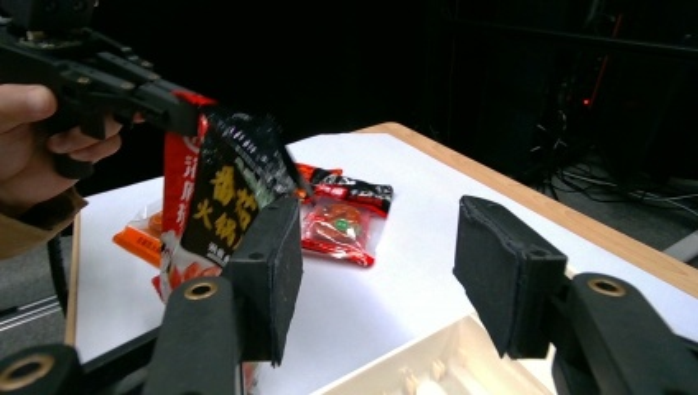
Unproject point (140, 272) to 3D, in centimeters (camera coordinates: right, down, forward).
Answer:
(-22.6, 8.2, 38.6)

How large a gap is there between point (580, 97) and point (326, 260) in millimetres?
1910

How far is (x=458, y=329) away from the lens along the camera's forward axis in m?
0.266

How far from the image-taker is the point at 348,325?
0.323m

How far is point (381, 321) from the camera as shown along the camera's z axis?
325 millimetres

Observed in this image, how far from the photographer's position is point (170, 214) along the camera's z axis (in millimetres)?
269

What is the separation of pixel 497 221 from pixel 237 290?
0.060 m

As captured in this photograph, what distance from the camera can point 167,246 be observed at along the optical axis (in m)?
0.273

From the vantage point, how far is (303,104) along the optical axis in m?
1.415

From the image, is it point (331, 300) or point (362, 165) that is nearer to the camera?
point (331, 300)

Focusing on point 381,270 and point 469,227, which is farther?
point 381,270

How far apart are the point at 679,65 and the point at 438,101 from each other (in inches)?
32.79

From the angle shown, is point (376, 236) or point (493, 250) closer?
point (493, 250)

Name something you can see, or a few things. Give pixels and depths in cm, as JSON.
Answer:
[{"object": "lifted pouch", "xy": [223, 198], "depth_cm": 22.0}]

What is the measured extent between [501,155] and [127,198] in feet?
5.028

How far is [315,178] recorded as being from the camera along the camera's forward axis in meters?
0.496

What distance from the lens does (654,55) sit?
2.813 ft

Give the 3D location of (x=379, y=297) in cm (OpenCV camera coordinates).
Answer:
(3.0, 9.7, 35.0)
